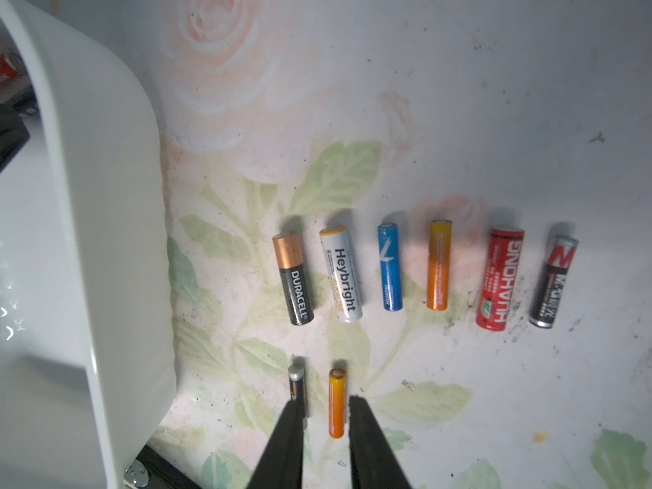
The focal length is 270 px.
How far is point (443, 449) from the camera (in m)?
0.177
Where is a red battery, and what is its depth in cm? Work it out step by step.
Position in the image: (504, 252)
Endpoints: (491, 330), (508, 227)
Span in pixels = √((508 − 491)² + (330 − 227)²) = 104 px
True span ≈ 4.8 cm
Distance from the camera = focal length × true span / span in pixels = 270 × 4.8 / 104 = 12.5 cm
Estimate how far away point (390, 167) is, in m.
0.136
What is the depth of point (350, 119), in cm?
13.4
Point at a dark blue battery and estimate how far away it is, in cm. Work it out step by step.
Position in the image: (387, 230)
Endpoints: (387, 224), (394, 310)
Span in pixels = √((394 − 387)² + (310 − 224)²) = 86 px
True span ≈ 4.3 cm
Distance from the camera = focal length × true span / span in pixels = 270 × 4.3 / 86 = 13.5 cm
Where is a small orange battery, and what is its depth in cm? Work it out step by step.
Position in the image: (439, 226)
Endpoints: (436, 310), (441, 220)
Span in pixels = √((441 − 436)² + (310 − 220)²) = 90 px
True span ≈ 4.4 cm
Distance from the camera = focal length × true span / span in pixels = 270 × 4.4 / 90 = 13.2 cm
